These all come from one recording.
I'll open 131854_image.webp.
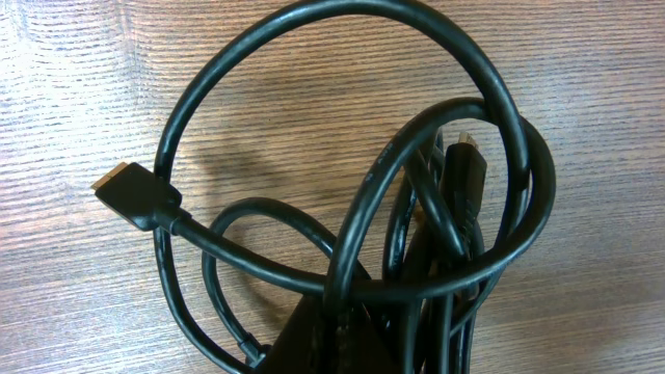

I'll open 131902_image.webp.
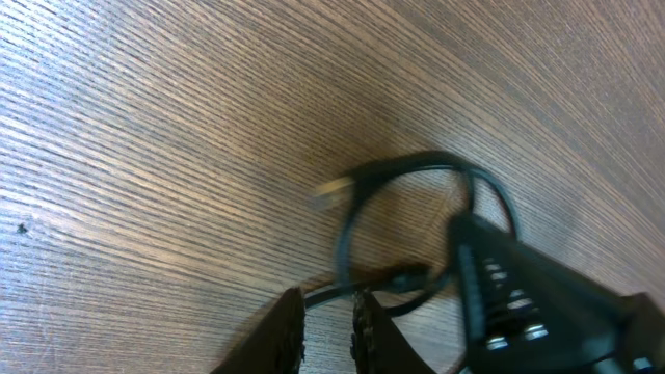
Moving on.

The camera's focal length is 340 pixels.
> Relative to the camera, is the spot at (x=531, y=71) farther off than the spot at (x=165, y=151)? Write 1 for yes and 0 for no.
1
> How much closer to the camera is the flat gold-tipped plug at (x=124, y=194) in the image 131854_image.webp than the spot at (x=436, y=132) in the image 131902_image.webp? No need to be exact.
0.07 meters.
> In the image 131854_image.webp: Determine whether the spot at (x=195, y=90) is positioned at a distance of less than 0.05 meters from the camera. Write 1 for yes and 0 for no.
0
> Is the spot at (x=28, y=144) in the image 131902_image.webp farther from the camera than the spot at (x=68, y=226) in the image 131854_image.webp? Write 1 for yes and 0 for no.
0
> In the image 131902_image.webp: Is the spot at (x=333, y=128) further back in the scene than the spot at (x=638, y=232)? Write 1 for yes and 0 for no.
0
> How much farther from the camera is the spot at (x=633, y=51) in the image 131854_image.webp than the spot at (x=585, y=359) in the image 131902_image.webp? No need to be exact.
0.04 meters.
